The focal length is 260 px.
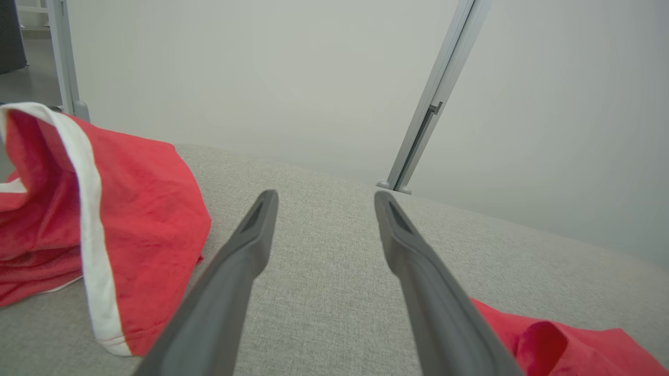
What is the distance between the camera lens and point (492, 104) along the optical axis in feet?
2.160

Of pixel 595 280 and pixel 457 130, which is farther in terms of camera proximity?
pixel 457 130

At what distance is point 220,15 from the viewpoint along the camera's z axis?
62.5 cm

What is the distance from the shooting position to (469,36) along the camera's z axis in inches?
23.48

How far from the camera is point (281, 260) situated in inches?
9.98

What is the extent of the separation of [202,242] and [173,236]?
26 mm

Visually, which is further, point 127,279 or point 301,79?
point 301,79

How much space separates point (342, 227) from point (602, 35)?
77.4 centimetres

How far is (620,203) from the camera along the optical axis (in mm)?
740

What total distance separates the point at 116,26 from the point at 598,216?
59.50 inches

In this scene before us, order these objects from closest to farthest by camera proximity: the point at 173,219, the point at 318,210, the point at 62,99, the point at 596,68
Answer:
1. the point at 173,219
2. the point at 318,210
3. the point at 596,68
4. the point at 62,99

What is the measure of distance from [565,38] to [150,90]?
1.093 m

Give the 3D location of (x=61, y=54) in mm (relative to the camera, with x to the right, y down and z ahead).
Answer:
(-799, -377, 702)

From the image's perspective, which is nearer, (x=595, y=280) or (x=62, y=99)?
(x=595, y=280)

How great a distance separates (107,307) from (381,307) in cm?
20.3

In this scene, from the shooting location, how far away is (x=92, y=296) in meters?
0.145

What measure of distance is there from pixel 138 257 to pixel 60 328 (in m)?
0.072

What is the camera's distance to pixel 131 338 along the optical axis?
0.518ft

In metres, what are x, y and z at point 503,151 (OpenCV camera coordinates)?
(0.474, -0.086, 0.711)

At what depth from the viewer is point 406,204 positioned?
16.83 inches

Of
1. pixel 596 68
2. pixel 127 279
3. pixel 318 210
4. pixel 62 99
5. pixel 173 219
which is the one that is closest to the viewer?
pixel 127 279

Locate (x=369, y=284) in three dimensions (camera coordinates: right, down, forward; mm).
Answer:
(35, 101, 253)

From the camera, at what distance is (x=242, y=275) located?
0.070m
